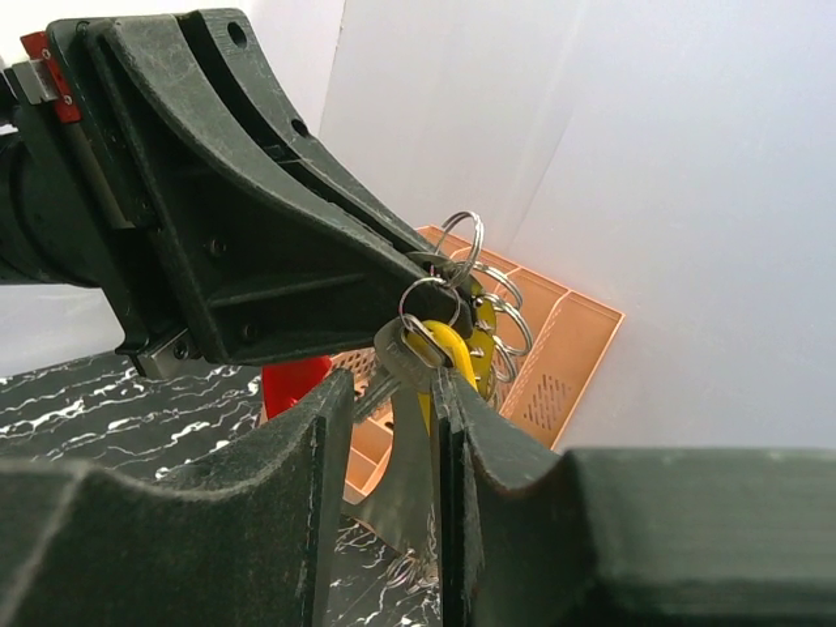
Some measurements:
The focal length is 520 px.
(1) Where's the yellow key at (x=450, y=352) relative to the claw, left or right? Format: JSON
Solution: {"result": "right"}
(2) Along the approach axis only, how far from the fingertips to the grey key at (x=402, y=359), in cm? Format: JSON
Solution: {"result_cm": 0.7}
